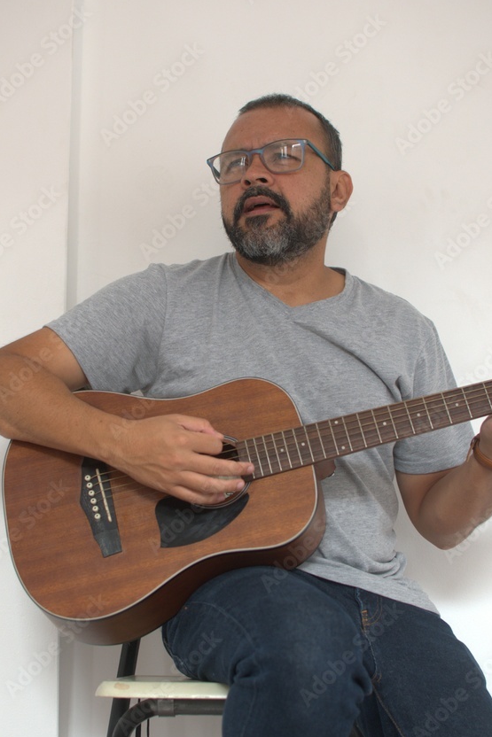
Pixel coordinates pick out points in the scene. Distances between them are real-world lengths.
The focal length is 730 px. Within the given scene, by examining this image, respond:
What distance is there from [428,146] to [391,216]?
22cm

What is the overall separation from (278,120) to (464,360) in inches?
29.6

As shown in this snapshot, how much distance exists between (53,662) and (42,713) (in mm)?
107

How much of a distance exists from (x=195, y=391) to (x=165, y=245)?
651mm

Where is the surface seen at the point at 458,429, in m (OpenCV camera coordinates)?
(0.45, 0.13, 1.54)

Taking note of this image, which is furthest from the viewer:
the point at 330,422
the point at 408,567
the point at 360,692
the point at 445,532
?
the point at 408,567

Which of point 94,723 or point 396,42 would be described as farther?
point 396,42

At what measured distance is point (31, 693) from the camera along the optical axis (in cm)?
154

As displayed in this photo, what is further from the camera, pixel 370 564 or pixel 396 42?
pixel 396 42

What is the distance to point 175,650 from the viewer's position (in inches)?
46.2

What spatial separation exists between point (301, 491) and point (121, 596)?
12.8 inches

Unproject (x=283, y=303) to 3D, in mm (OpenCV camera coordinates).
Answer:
(78, -136, 1533)

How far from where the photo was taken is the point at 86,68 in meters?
1.99

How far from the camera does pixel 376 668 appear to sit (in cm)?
120

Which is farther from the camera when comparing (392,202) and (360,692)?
(392,202)

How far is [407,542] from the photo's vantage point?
1.80 metres

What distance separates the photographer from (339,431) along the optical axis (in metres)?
1.23

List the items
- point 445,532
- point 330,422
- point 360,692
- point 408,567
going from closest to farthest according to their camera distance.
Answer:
point 360,692, point 330,422, point 445,532, point 408,567

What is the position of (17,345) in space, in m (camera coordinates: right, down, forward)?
(-0.41, -0.04, 1.32)

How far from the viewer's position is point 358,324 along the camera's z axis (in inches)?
60.0

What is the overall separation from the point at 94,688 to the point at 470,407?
1090mm

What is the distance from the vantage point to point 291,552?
115 cm

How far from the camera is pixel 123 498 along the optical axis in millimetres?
1209
